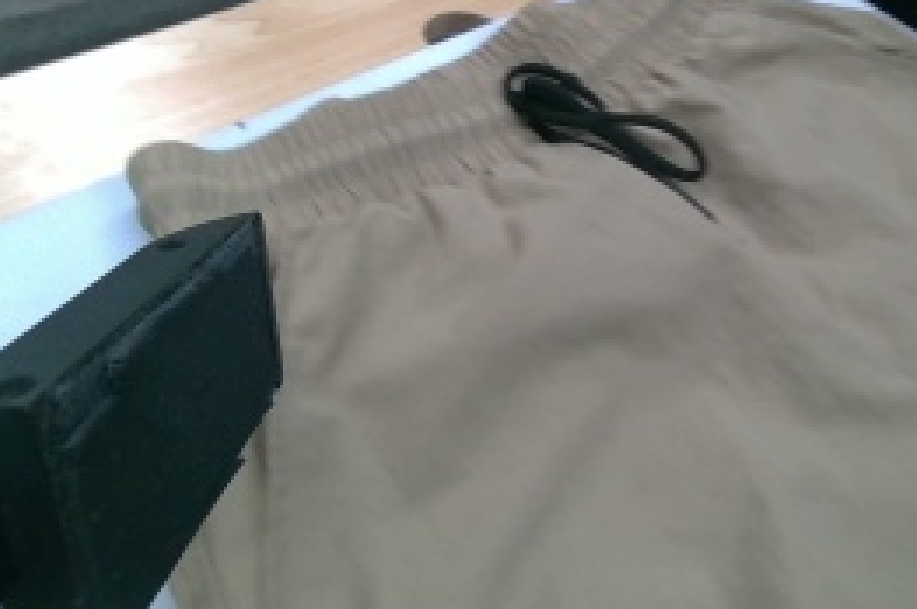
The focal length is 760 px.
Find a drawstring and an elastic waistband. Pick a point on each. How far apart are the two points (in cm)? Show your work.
Drawstring: pixel (558, 106), depth: about 34.7 cm
Elastic waistband: pixel (397, 141), depth: about 33.5 cm
Offset across the image: about 7.3 cm
Depth offset = 34.7 - 33.5 = 1.2 cm
Straight-line distance = sqrt(offset across the image^2 + depth offset^2) = sqrt(7.3^2 + 1.2^2) = 7.4 cm
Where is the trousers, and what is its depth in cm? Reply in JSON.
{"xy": [649, 425], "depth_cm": 27.0}
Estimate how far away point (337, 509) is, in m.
0.229
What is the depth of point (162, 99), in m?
0.351
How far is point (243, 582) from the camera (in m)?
0.209
